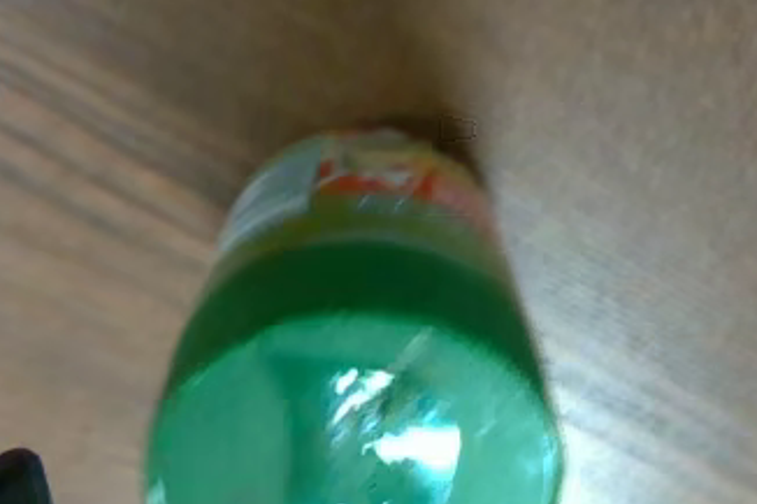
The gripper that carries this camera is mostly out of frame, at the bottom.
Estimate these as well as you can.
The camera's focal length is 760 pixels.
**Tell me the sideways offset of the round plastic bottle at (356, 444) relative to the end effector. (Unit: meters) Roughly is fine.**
0.01 meters to the left

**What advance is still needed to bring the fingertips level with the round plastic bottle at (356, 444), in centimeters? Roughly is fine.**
2 centimeters

